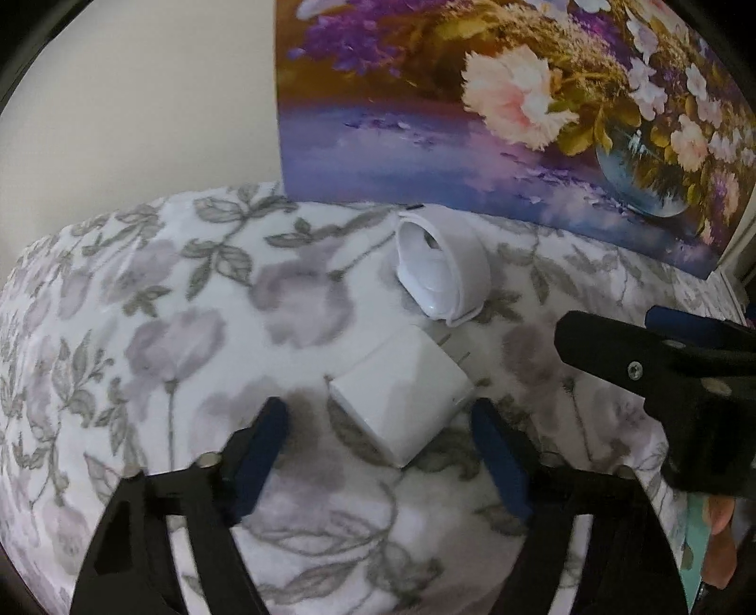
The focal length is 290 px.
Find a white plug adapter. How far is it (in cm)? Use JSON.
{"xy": [399, 402], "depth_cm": 10.1}
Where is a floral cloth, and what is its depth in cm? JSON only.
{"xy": [142, 331], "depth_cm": 13.1}
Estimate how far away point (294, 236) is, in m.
0.170
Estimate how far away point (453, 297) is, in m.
0.139
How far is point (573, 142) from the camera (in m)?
0.141
